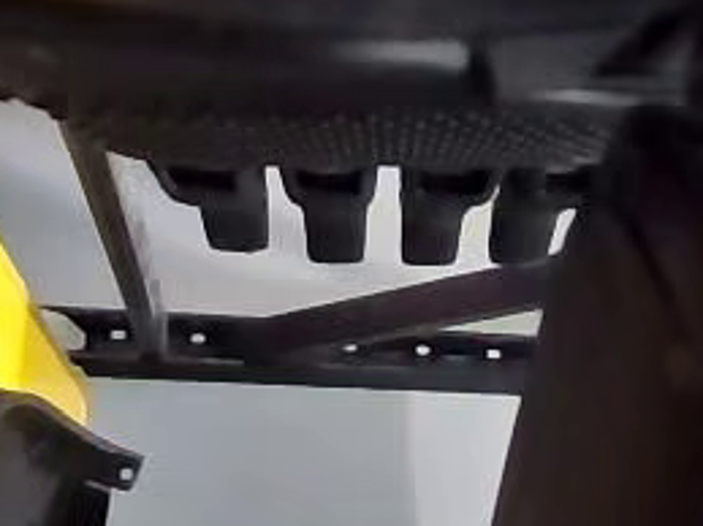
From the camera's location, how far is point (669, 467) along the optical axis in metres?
0.051

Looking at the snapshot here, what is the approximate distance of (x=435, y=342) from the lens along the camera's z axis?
2.155ft

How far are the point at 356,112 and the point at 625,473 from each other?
0.033 metres

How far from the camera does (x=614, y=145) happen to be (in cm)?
6.2

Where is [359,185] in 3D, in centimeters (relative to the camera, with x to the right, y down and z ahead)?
(0.1, -1.2, 13.1)

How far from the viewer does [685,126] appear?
56 mm

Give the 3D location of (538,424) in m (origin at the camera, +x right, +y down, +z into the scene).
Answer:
(0.016, 0.014, 0.067)

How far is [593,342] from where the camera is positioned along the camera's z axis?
0.196ft

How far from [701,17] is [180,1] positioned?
3.2 centimetres

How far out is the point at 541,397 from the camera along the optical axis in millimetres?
67

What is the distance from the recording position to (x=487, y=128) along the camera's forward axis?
66mm

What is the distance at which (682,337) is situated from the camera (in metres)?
0.051

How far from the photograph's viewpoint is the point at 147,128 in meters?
0.067

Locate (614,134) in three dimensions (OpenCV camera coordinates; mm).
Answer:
(20, -9, 63)
